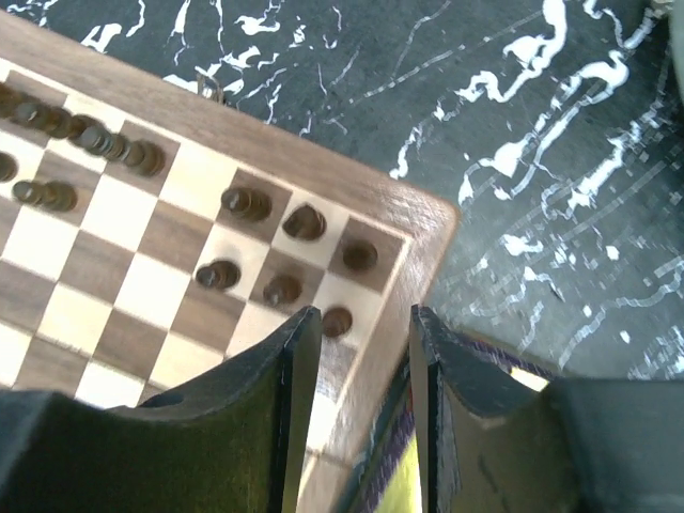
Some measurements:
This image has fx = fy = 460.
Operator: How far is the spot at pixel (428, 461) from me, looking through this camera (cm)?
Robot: 10.0 centimetres
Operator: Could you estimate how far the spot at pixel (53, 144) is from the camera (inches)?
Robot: 9.7 inches
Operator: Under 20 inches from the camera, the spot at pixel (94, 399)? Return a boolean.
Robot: true
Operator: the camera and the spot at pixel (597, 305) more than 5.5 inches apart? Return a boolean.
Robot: true
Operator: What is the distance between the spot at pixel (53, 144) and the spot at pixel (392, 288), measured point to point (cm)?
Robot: 18.4 centimetres
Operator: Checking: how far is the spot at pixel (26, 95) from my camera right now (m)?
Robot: 0.240 metres
